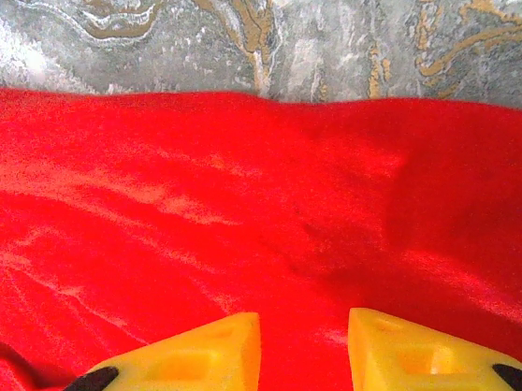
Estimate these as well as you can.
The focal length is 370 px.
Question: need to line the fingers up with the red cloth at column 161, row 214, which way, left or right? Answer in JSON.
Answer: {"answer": "left"}

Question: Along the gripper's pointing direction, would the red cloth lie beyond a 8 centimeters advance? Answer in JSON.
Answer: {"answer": false}

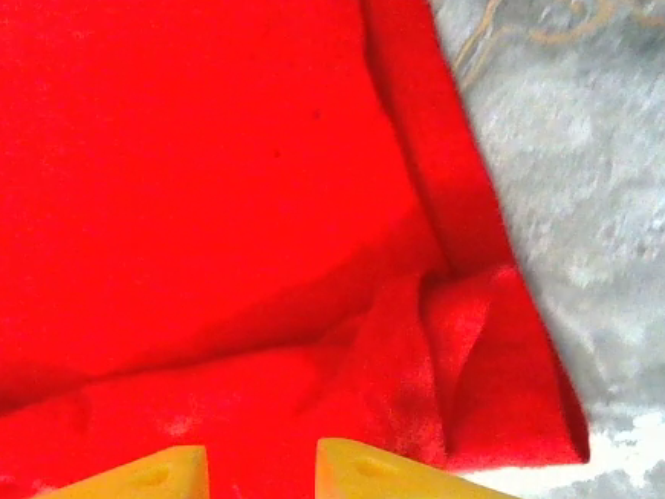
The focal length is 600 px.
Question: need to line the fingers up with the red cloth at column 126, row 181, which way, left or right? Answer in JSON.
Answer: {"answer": "left"}

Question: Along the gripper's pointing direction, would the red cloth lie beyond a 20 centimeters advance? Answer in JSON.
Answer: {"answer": false}

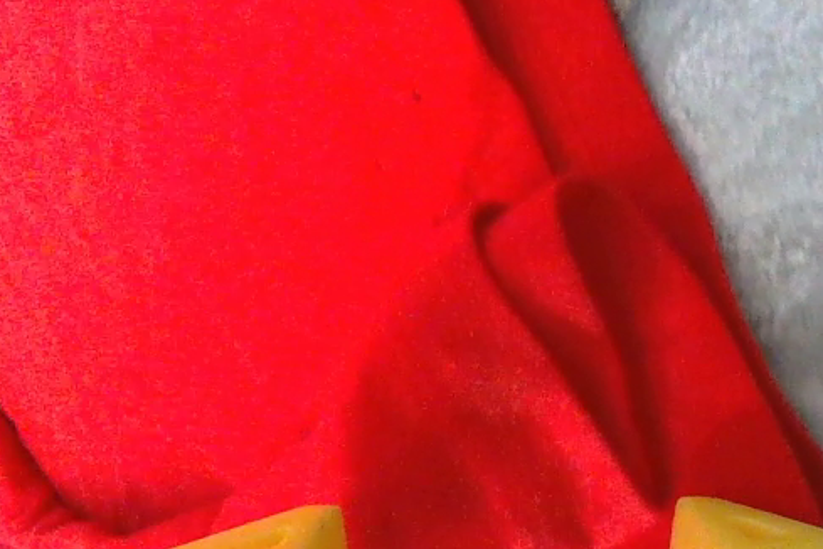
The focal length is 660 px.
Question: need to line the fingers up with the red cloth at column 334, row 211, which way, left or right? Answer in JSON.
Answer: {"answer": "left"}

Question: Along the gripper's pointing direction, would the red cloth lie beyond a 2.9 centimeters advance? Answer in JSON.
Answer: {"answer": true}

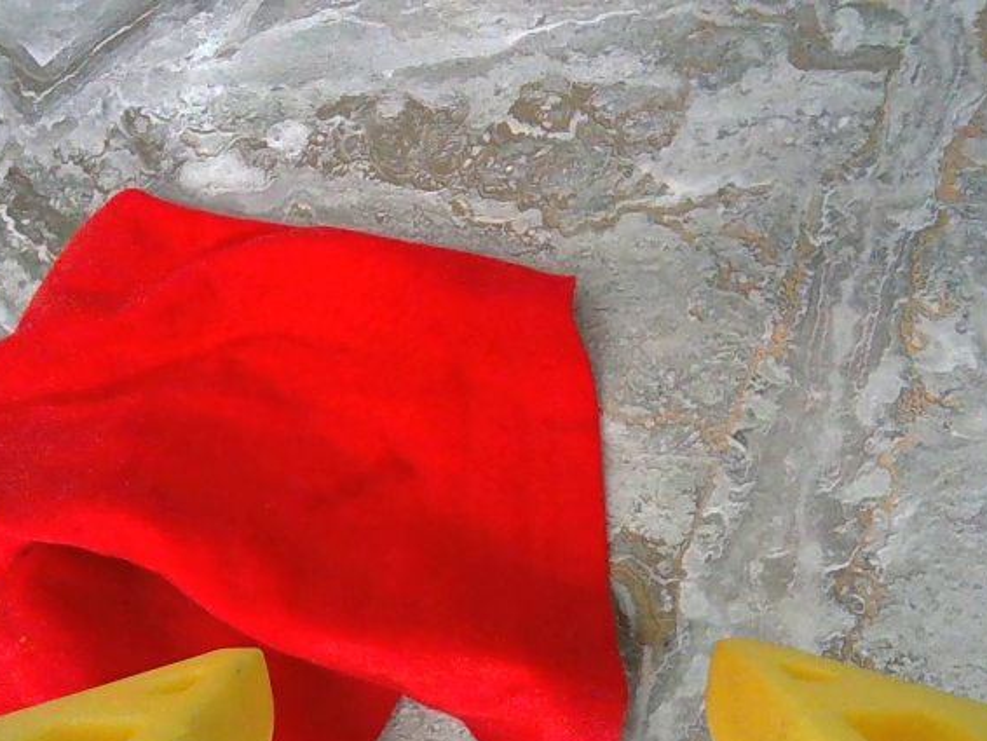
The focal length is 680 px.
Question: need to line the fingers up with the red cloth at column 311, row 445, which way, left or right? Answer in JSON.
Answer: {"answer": "left"}

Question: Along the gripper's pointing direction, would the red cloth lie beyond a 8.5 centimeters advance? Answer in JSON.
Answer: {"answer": true}

